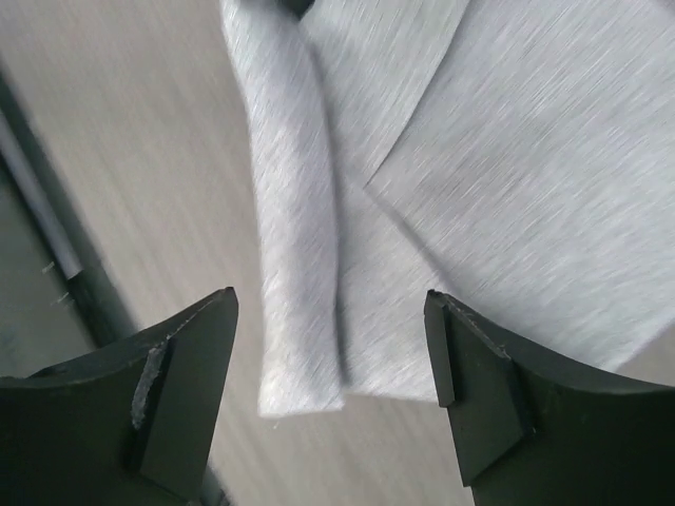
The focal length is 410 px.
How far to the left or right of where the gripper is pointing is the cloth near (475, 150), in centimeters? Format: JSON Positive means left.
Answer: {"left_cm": -7.2}
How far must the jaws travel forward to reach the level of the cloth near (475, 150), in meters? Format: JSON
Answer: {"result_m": 0.094}
